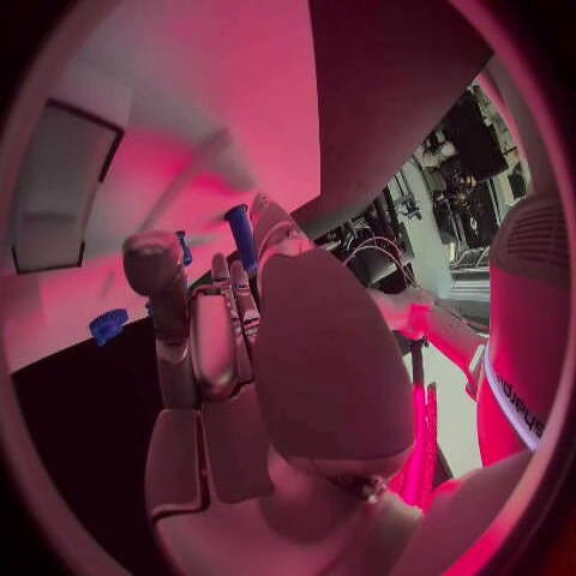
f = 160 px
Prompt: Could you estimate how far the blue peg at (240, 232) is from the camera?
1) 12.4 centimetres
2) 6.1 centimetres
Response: 1

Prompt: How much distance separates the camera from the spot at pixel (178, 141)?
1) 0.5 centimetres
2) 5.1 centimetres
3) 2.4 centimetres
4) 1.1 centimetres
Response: 2

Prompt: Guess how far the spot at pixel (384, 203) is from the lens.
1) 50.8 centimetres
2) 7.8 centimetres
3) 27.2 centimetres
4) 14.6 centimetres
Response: 1

